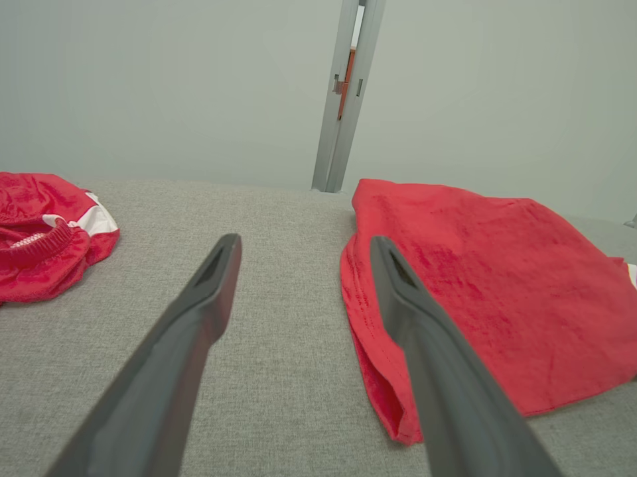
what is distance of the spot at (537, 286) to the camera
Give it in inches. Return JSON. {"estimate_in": 10.3}
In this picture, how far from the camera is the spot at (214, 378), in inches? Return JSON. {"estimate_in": 8.0}
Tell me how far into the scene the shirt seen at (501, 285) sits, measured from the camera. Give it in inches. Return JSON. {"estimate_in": 10.6}
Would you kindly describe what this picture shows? Two gripper fingers reach over a grey textured surface with a red cloth item on the right and another bunched red fabric item on the left, in front of a pale wall with a metal post.
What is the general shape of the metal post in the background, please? Long, narrow and straight
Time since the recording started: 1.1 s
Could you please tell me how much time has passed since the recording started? 1.1 s
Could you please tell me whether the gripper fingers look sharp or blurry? Somewhat blurry
